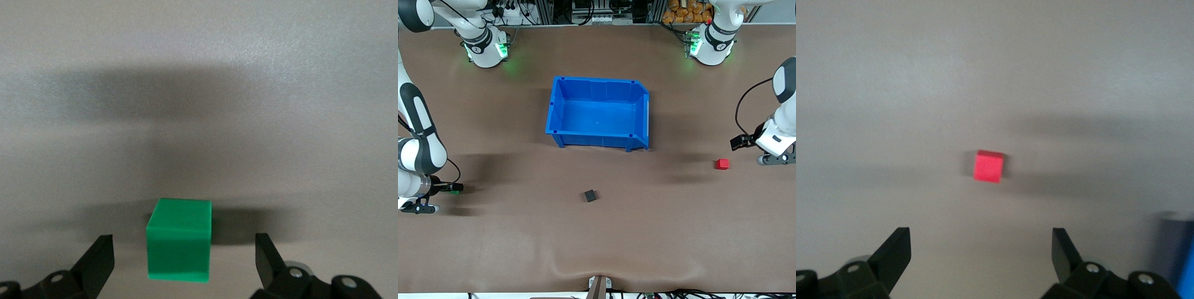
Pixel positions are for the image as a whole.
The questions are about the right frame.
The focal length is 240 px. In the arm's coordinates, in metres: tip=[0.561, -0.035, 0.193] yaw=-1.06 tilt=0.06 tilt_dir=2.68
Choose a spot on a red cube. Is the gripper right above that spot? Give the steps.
Red cube: pixel (988, 166)
Spot straight below the gripper: (995, 182)
Error right in the picture ≈ -0.007 m
Error up in the picture ≈ 0.027 m
Picture right, in the arm's axes = (cos(yaw), sin(yaw)) = (cos(-1.06), sin(-1.06)) = (0.489, -0.872)
Picture up, in the arm's axes = (-sin(yaw), cos(yaw)) = (0.872, 0.489)
Move = error right × picture right + error up × picture up = -0.007 × (0.489, -0.872) + 0.027 × (0.872, 0.489) = (0.020, 0.019) m
Target = tip + move = (0.561, -0.035) + (0.020, 0.019) = (0.581, -0.016) m
Distance to move = √(0.020² + 0.019²) = 0.028 m
Lined up (within 0.02 m)? 0.028 ≥ 0.02, so no
